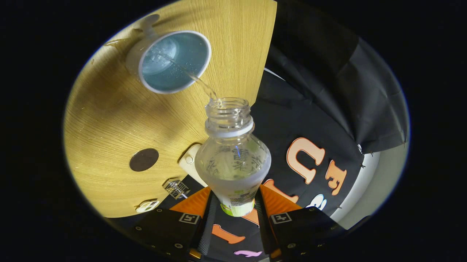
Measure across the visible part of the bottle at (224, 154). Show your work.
Real size ≈ 5.8 cm
Endpoints: (198, 149), (270, 164)
Apparent size = sqrt((270 - 198)^2 + (164 - 149)^2) = 74 px
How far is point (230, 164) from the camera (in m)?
0.080
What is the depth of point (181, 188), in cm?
49.5
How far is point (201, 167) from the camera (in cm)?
8.6
